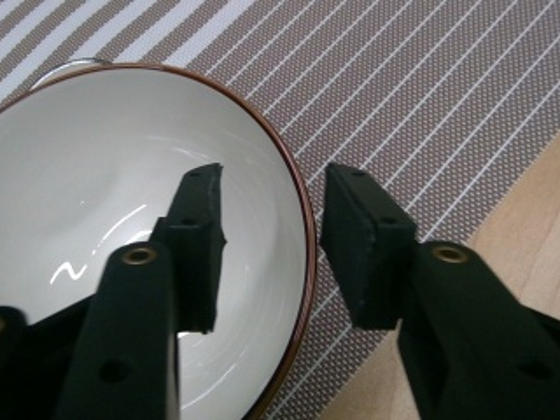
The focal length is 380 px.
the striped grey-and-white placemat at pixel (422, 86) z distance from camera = 18.1 centimetres
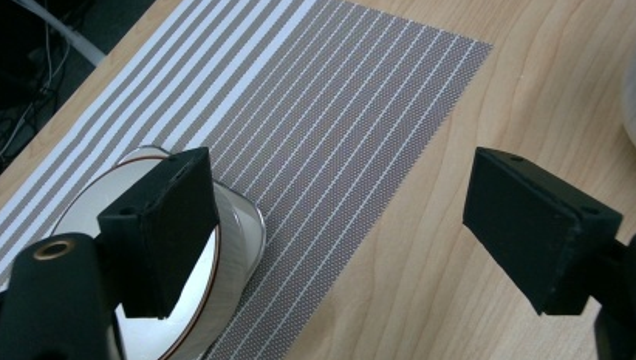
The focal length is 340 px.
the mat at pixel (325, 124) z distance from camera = 24.6 centimetres
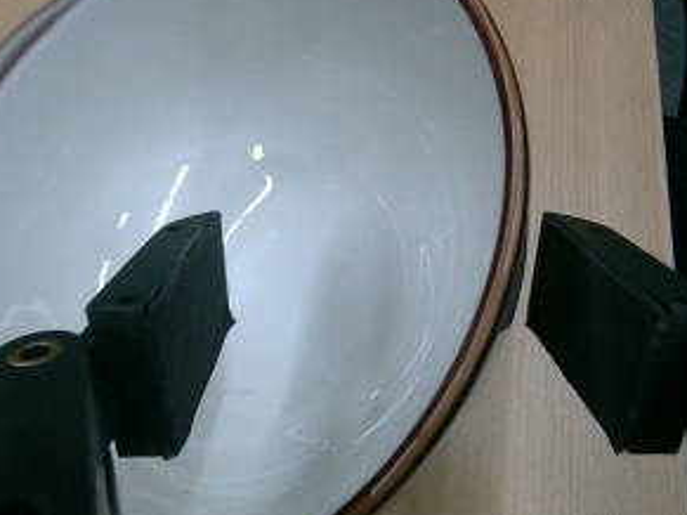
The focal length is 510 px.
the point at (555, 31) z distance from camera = 22.2 centimetres
